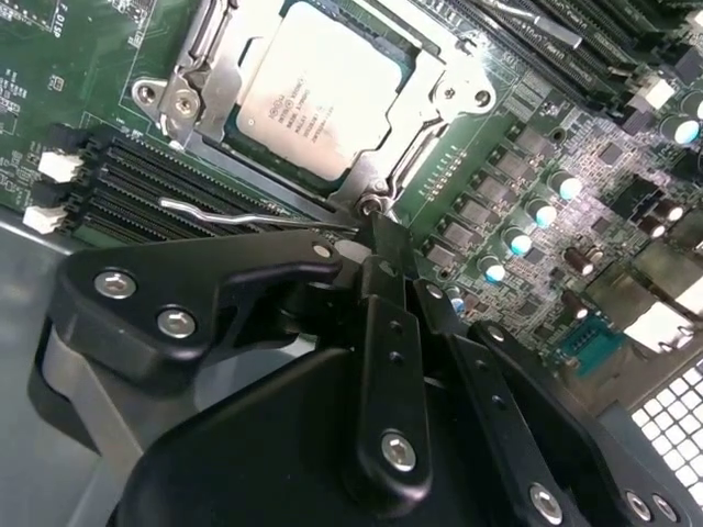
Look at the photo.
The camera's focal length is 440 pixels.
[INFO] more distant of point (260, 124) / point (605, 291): Point (605, 291).
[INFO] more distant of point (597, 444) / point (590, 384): Point (590, 384).
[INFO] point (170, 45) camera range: 13.4 cm.
